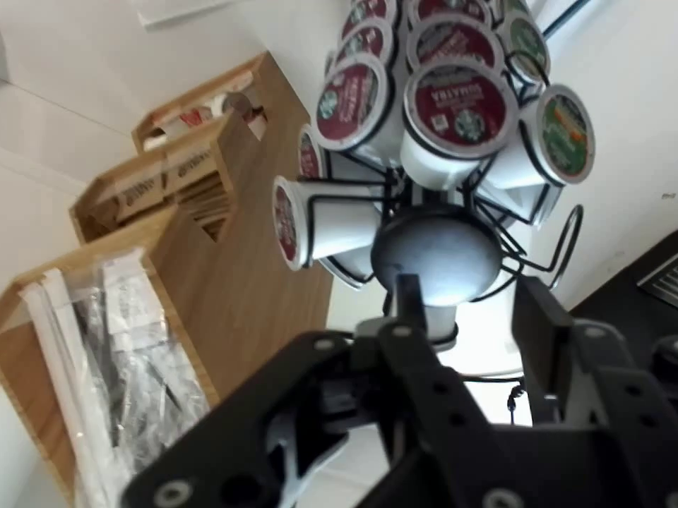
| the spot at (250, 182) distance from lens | 43.3 cm |
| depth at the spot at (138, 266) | 34.8 cm |
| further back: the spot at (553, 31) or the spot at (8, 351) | The spot at (553, 31) |
